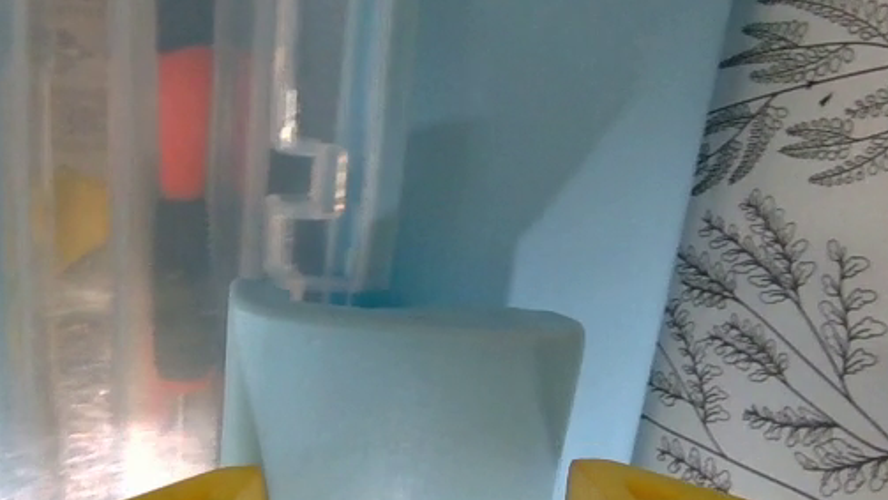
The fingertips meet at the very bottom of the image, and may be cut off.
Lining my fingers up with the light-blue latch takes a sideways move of 0.002 m left.
